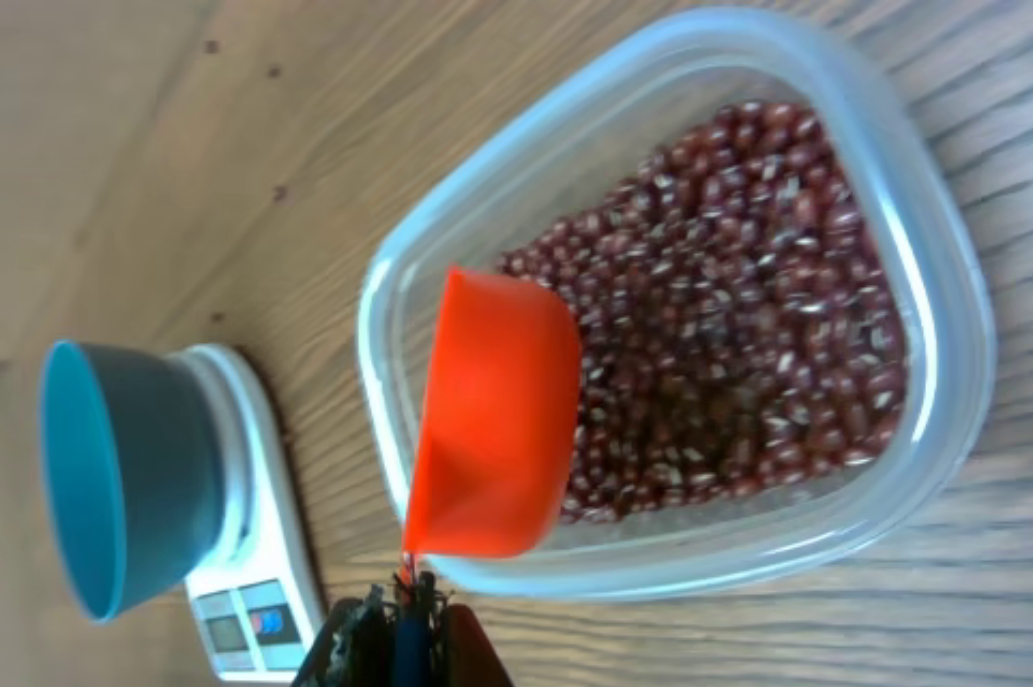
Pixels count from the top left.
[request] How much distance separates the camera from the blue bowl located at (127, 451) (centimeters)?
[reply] The camera is separated from the blue bowl located at (127, 451) by 35.0 cm.
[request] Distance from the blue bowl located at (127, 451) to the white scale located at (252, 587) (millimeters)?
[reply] The actual distance between the white scale located at (252, 587) and the blue bowl located at (127, 451) is close to 125 mm.
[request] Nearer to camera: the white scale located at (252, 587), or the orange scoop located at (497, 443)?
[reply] Comparing the white scale located at (252, 587) and the orange scoop located at (497, 443), the smaller distance from the camera belongs to the orange scoop.
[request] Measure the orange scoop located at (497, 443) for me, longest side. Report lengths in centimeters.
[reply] Lengthwise, the orange scoop located at (497, 443) comes in at around 6.0 cm.
